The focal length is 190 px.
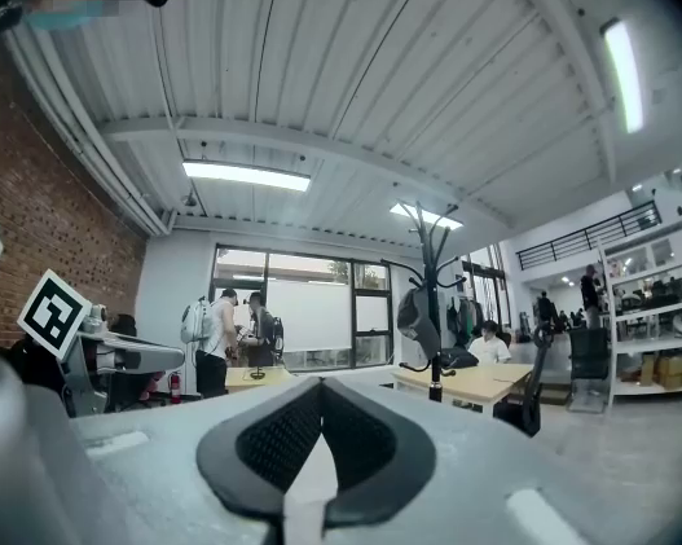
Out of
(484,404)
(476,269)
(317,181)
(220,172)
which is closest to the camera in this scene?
(484,404)

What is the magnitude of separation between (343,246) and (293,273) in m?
1.088

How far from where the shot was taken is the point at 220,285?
2876 mm

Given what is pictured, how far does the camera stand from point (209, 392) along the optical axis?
1.510 m

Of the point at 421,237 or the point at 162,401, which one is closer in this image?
the point at 421,237

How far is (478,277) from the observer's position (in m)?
4.914

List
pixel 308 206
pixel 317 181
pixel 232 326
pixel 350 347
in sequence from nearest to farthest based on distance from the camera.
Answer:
1. pixel 232 326
2. pixel 317 181
3. pixel 308 206
4. pixel 350 347

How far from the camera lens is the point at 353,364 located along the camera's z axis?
3455 millimetres

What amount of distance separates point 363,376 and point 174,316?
3250mm

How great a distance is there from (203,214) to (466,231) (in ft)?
14.912

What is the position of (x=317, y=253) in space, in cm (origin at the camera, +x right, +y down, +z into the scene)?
(-42.9, -36.2, 360.7)

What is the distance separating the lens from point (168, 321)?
2.255 m

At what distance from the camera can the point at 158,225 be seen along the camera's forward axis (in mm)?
2049

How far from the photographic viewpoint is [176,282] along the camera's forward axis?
7.971ft

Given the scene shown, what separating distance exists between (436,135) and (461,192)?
3.411 feet

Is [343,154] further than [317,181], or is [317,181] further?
[317,181]

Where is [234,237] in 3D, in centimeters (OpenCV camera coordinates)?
(-177.5, -60.6, 300.6)

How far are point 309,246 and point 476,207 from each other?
108.41 inches

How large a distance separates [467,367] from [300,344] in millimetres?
2563

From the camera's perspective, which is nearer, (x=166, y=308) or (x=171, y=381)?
(x=171, y=381)

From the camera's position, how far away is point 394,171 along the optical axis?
1835 millimetres

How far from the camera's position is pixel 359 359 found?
365.0 centimetres

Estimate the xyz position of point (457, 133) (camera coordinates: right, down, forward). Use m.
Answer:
(1.112, -1.313, 1.512)
